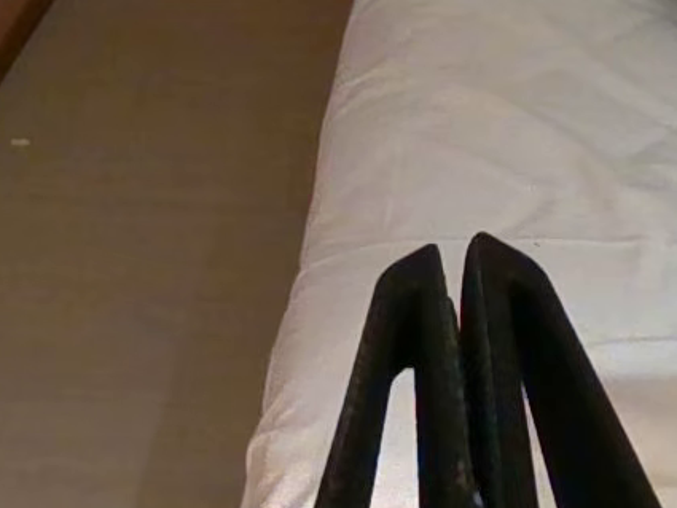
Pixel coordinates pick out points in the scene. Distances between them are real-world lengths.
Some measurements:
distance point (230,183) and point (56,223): 0.25 m.
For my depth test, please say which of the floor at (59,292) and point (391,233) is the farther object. The floor at (59,292).
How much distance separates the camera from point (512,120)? 0.67 m.
